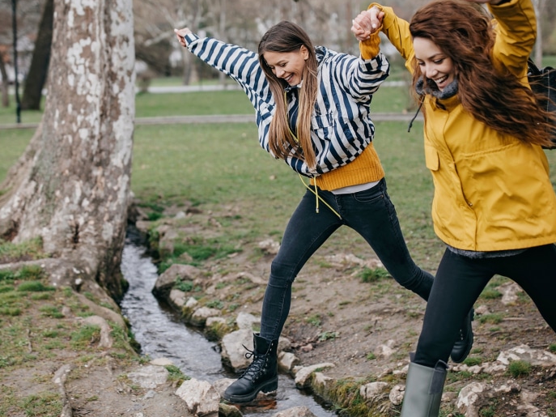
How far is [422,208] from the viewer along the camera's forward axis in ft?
32.1

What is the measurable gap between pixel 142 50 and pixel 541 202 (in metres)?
43.6

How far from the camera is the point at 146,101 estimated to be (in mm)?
36950

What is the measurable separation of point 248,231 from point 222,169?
5187mm

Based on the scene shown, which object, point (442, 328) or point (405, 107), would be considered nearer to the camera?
point (442, 328)

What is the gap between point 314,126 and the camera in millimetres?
4105

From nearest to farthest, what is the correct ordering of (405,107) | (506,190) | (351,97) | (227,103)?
(506,190) → (351,97) → (405,107) → (227,103)

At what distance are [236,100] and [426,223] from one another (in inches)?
1107

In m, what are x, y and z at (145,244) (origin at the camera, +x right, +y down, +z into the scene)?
(-1.99, 0.53, 10.37)

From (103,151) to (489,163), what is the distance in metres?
5.44

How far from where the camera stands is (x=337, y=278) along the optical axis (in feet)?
24.0

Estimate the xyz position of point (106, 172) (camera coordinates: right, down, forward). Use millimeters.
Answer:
(-1953, -415, 7854)

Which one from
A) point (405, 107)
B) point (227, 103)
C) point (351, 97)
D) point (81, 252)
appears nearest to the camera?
point (351, 97)

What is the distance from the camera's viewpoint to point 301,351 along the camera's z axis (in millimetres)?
6094

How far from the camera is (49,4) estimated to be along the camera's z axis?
89.9ft

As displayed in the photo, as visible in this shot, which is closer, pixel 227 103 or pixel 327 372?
pixel 327 372

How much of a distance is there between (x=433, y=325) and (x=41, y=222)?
5.51m

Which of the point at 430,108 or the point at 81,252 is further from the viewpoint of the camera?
the point at 81,252

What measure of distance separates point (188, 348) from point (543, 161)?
4.08 meters

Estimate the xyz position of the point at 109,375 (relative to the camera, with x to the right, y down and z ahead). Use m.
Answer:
(-1.25, 1.24, 5.11)

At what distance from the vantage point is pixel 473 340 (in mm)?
5304

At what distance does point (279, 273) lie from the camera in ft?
14.7

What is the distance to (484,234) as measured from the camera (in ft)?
11.0
